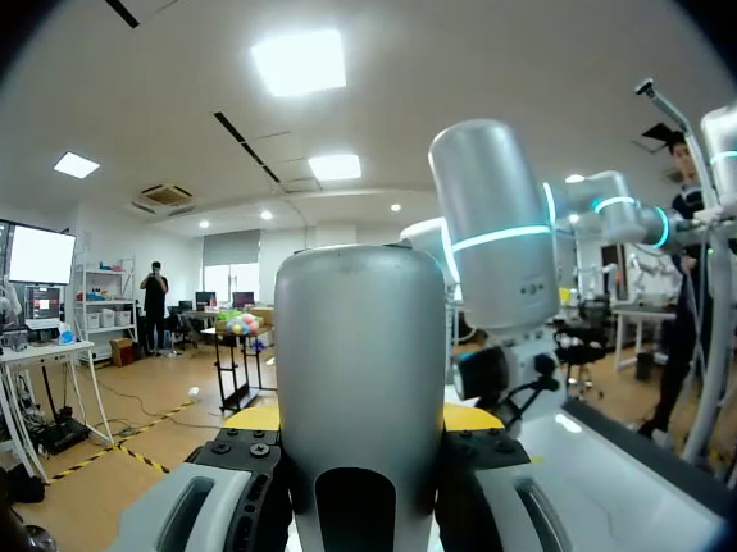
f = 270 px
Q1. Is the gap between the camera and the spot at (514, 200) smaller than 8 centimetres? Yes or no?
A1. No.

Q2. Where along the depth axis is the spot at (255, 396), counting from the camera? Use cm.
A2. The depth is 233.2 centimetres.

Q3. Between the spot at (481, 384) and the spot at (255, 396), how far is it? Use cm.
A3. About 267.9 centimetres, straight-line.

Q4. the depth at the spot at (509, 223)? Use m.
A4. Close to 0.193 metres.

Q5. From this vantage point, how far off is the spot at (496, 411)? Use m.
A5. The depth is 0.214 metres.

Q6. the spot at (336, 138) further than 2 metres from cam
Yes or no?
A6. Yes.

